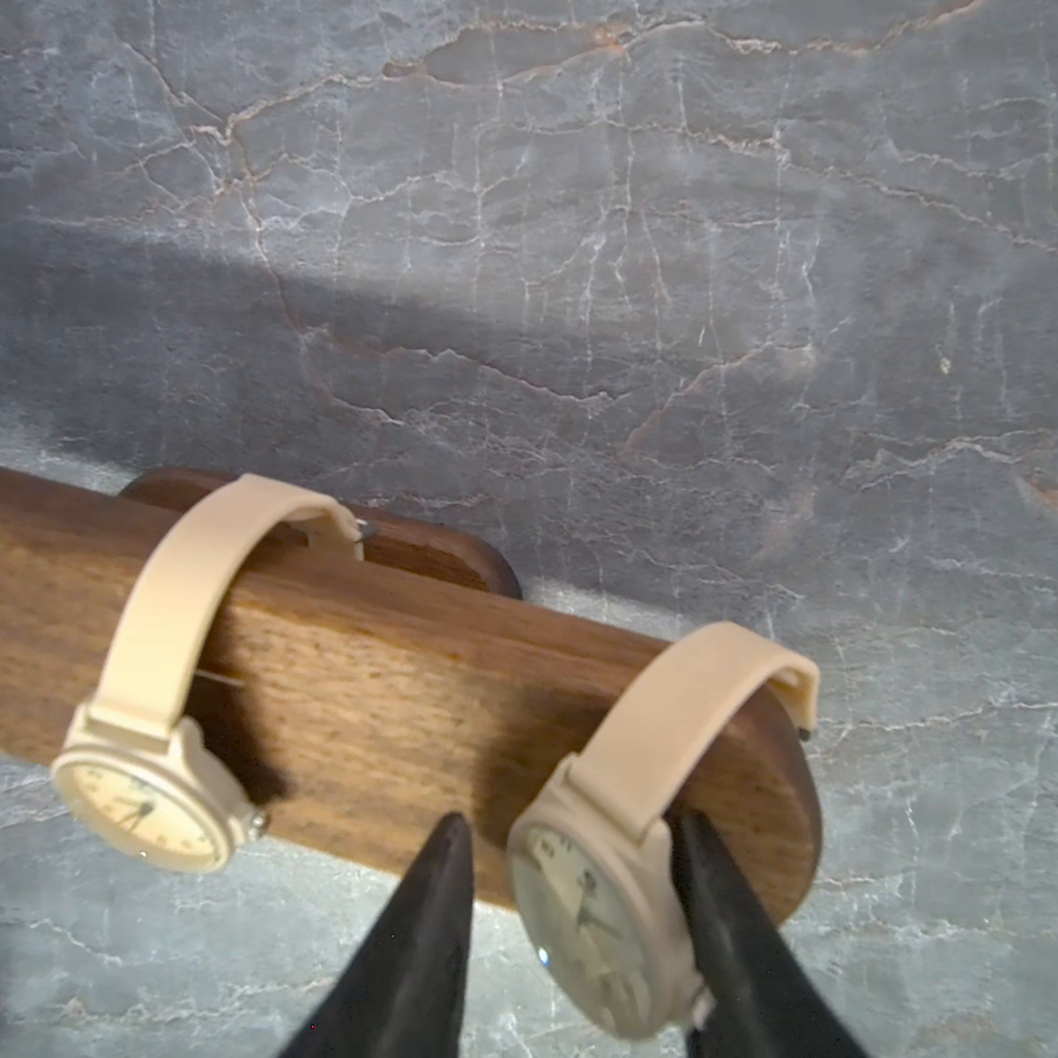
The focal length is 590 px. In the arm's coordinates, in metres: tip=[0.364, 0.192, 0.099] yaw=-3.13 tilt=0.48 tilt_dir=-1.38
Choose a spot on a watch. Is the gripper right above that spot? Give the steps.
Watch: pixel (589, 839)
Where the gripper would land: (570, 853)
Offset right in the image ≈ 0.004 m
Offset up in the image ≈ 0.012 m
Image right, in the arm's axes = (cos(yaw), sin(yaw)) = (cos(-3.13), sin(-3.13)) = (-1.000, -0.012)
Image up, in the arm's axes = (-sin(yaw), cos(yaw)) = (0.012, -1.000)
Move = offset right × image right + offset up × image up = 0.004 × (-1.000, -0.012) + 0.012 × (0.012, -1.000) = (-0.004, -0.012) m
New position = tip + move = (0.364, 0.192) + (-0.004, -0.012) = (0.360, 0.180) m
Length of the move = √((-0.004)² + (-0.012)²) = 0.013 m
Lined up (within 0.02 m)? 0.013 < 0.02, so yes
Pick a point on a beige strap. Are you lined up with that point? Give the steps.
Beige strap: pixel (629, 743)
Where the gripper would land: (570, 853)
Offset right in the image ≈ 0.009 m
Offset up in the image ≈ 0.022 m
Image right, in the arm's axes = (cos(yaw), sin(yaw)) = (cos(-3.13), sin(-3.13)) = (-1.000, -0.012)
Image up, in the arm's axes = (-sin(yaw), cos(yaw)) = (0.012, -1.000)
Move = offset right × image right + offset up × image up = 0.009 × (-1.000, -0.012) + 0.022 × (0.012, -1.000) = (-0.009, -0.022) m
New position = tip + move = (0.364, 0.192) + (-0.009, -0.022) = (0.355, 0.170) m
Length of the move = √((-0.009)² + (-0.022)²) = 0.024 m
Lined up (within 0.02 m)? 0.024 ≥ 0.02, so no
